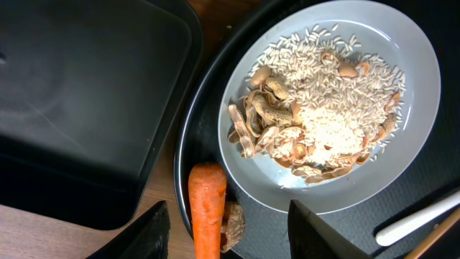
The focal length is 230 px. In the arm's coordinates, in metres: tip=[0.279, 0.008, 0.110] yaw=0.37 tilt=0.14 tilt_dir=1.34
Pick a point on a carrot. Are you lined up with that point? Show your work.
Carrot: pixel (206, 178)
Going straight down, the gripper lands at: (220, 130)
Offset right in the picture ≈ -0.012 m
Offset up in the picture ≈ -0.039 m
Picture right, in the arm's axes = (cos(yaw), sin(yaw)) = (cos(0.37), sin(0.37)) = (0.932, 0.362)
Picture up, in the arm's axes = (-sin(yaw), cos(yaw)) = (-0.362, 0.932)
Move = offset right × picture right + offset up × picture up = -0.012 × (0.932, 0.362) + (-0.039) × (-0.362, 0.932) = (0.003, -0.041) m
New position = tip + move = (0.279, 0.008) + (0.003, -0.041) = (0.282, -0.033) m
Distance to move = √(0.003² + (-0.041)²) = 0.041 m
Lined up (within 0.02 m)? 0.041 ≥ 0.02, so no
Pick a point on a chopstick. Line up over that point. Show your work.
Chopstick: pixel (448, 223)
Going straight down, the gripper lands at: (220, 130)
Offset right in the picture ≈ 0.254 m
Offset up in the picture ≈ -0.120 m
Picture right, in the arm's axes = (cos(yaw), sin(yaw)) = (cos(0.37), sin(0.37)) = (0.932, 0.362)
Picture up, in the arm's axes = (-sin(yaw), cos(yaw)) = (-0.362, 0.932)
Move = offset right × picture right + offset up × picture up = 0.254 × (0.932, 0.362) + (-0.120) × (-0.362, 0.932) = (0.280, -0.020) m
New position = tip + move = (0.279, 0.008) + (0.280, -0.020) = (0.559, -0.012) m
Distance to move = √(0.280² + (-0.020)²) = 0.281 m
Lined up before moving (within 0.02 m)? 0.281 ≥ 0.02, so no
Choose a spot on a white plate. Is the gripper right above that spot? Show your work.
White plate: pixel (390, 35)
Going straight down, the gripper lands at: (220, 130)
Offset right in the picture ≈ 0.135 m
Offset up in the picture ≈ 0.073 m
Picture right, in the arm's axes = (cos(yaw), sin(yaw)) = (cos(0.37), sin(0.37)) = (0.932, 0.362)
Picture up, in the arm's axes = (-sin(yaw), cos(yaw)) = (-0.362, 0.932)
Move = offset right × picture right + offset up × picture up = 0.135 × (0.932, 0.362) + 0.073 × (-0.362, 0.932) = (0.099, 0.117) m
New position = tip + move = (0.279, 0.008) + (0.099, 0.117) = (0.378, 0.125) m
Distance to move = √(0.099² + 0.117²) = 0.153 m
Lined up (within 0.02 m)? 0.153 ≥ 0.02, so no
